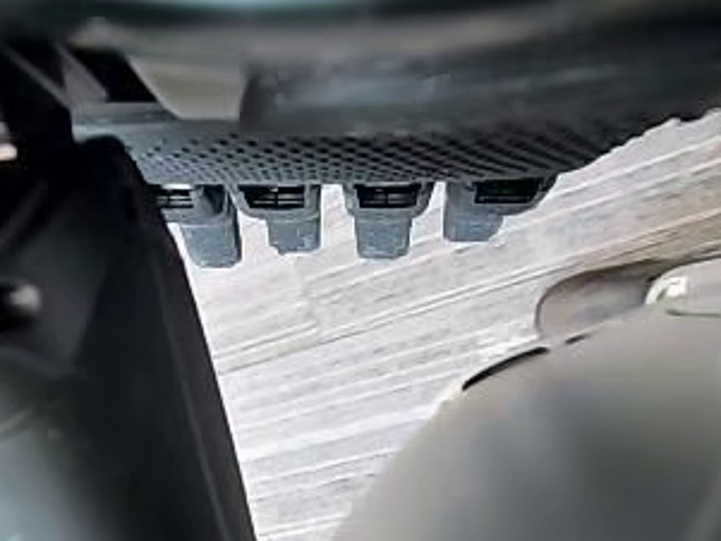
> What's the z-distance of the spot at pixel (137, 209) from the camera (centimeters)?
6.7
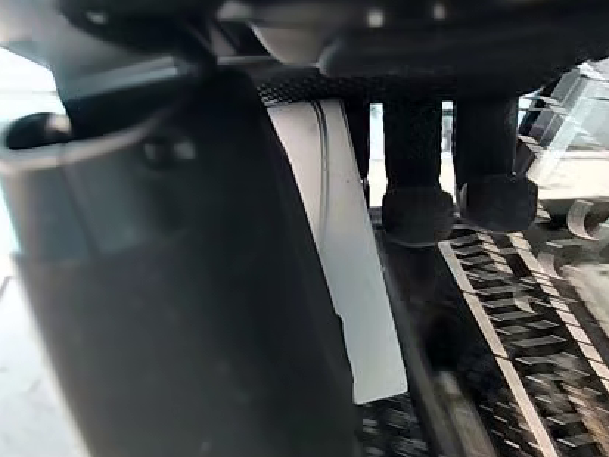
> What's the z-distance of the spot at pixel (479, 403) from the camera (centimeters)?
43.2
